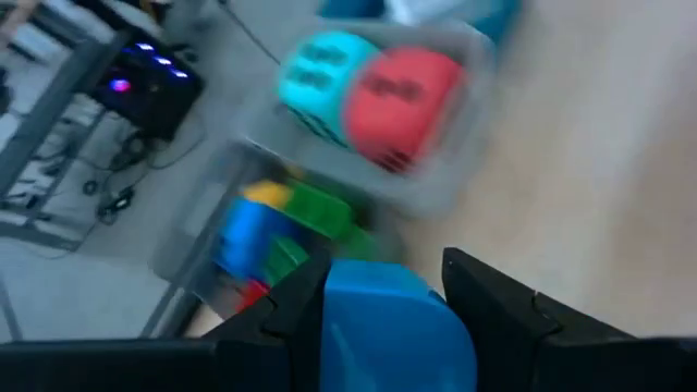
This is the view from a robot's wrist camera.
[request] So how far away from us is the point at (94, 253) in this picture in centimeters? Return JSON.
[reply] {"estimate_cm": 211.6}
[request] Say whether the point at (232, 49) sits closer to the lens than the red die seen at (402, 96) does. Return JSON.
[reply] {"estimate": false}
[request] Quick one: depth of the point at (408, 278) in centimeters? Return JSON.
[reply] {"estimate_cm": 9.3}
[request] Which is further into the scene, the blue brick seen at (383, 328) or the cyan die seen at (325, 68)? Return JSON.
[reply] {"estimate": "cyan die"}
[request] the point at (486, 159) vs the point at (528, 330), which is further away
Return JSON.
[reply] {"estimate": "point at (486, 159)"}
[request] Has the point at (151, 138) got more than 99 cm of space between it and the camera? Return JSON.
[reply] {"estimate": true}
[request] How far is the point at (81, 176) from where the picture was taken in centimeters? Return JSON.
[reply] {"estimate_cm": 254.9}
